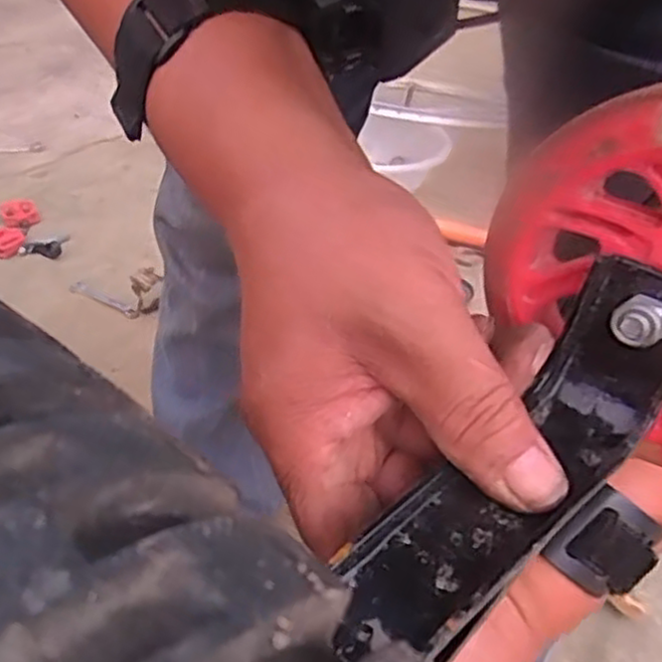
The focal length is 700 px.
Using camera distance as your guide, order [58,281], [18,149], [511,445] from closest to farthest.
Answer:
1. [511,445]
2. [58,281]
3. [18,149]

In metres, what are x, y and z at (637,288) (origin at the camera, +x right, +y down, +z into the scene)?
(0.078, -0.010, 0.213)

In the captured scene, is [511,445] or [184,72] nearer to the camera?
[511,445]

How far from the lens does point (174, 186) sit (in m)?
0.533

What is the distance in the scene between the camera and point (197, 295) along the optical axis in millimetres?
565

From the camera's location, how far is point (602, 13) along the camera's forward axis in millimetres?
439

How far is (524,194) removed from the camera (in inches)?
9.17

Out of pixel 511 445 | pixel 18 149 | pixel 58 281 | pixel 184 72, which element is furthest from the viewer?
pixel 18 149

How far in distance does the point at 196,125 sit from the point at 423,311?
0.096 m

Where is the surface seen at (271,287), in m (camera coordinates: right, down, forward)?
(-0.020, -0.012, 0.207)

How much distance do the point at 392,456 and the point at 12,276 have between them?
4.034 ft

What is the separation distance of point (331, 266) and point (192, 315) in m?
0.388

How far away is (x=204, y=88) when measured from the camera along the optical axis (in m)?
0.230

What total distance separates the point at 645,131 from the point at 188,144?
0.127 metres

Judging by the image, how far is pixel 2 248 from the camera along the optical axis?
1.251m

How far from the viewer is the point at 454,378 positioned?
195 mm

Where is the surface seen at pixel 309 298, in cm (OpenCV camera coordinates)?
(-0.9, -0.8, 20.0)

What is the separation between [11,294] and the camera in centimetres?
124.9

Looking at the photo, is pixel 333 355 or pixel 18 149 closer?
pixel 333 355

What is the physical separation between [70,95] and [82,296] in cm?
85.4

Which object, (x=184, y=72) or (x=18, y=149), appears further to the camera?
(x=18, y=149)

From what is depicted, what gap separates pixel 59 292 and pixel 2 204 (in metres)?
0.315

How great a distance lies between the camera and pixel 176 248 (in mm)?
557
